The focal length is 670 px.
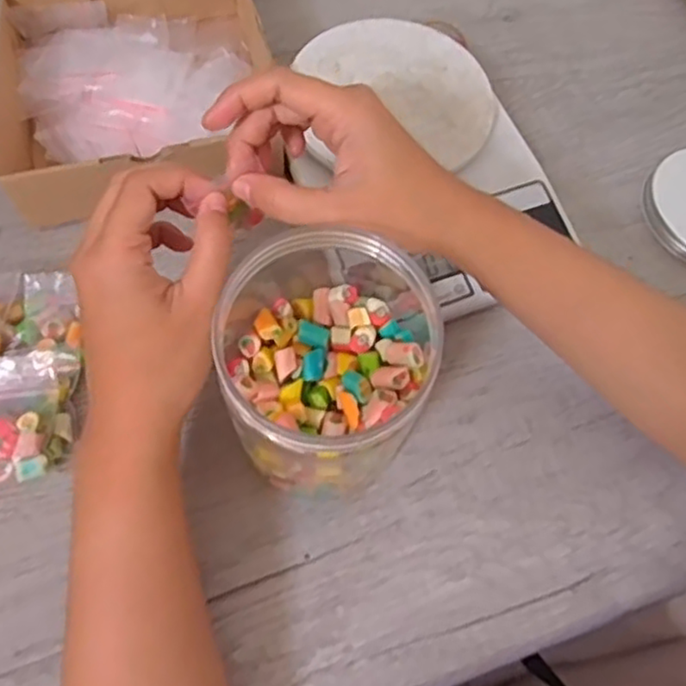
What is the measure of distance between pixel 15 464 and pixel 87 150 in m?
0.189

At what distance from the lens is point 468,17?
0.493 meters

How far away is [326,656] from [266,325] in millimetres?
153

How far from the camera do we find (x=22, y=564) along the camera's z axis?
0.355 meters

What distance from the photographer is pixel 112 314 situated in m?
0.280

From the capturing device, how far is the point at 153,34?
44.7cm

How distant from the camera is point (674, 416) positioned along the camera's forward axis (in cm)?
32.7

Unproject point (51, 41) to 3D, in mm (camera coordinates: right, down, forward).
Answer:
(-203, -210, 437)

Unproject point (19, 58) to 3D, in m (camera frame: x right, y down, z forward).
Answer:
(-0.220, -0.194, 0.428)

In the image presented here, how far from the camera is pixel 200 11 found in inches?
18.10

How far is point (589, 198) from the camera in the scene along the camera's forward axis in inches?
17.18

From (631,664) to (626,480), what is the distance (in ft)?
0.590

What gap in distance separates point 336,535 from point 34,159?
29.6 cm

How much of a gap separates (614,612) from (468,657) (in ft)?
0.248

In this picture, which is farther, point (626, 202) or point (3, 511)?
point (626, 202)

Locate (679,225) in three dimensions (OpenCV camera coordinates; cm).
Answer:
(21.4, -7.8, 41.8)

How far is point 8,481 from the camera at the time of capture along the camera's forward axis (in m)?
0.355

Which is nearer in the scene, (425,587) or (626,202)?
(425,587)

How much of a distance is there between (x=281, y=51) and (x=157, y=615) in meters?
0.366

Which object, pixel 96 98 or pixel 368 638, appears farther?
pixel 96 98

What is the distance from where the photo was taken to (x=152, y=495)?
0.948 feet
